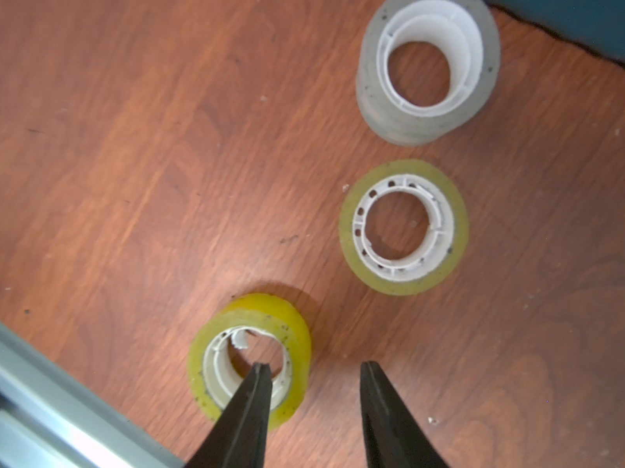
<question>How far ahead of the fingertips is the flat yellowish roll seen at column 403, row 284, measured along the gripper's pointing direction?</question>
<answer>1.7 cm in the pointing direction.</answer>
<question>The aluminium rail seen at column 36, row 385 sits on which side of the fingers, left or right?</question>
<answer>Pretty sure it's left.</answer>
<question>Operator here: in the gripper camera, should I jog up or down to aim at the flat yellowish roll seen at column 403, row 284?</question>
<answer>Move up in the image.</answer>
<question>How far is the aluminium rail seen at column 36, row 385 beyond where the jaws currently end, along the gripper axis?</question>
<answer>Roughly 1.9 cm.</answer>
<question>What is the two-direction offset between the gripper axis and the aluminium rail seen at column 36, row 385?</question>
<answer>It's 13.9 cm to the left and 3.2 cm down.</answer>
